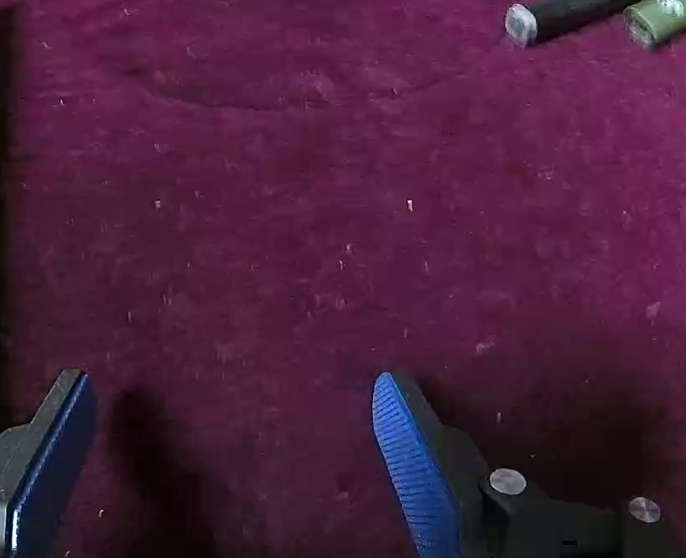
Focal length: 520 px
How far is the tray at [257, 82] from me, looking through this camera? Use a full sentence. I can't tell, because I don't see any tray.
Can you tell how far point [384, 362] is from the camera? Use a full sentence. Relative to the camera, point [384, 362] sits at a depth of 13.3 centimeters.
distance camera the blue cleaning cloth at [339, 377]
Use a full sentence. I can't spot any blue cleaning cloth.
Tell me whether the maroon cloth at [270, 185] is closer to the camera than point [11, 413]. No
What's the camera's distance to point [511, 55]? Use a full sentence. From the lens, point [511, 55] is about 18.3 centimeters away.
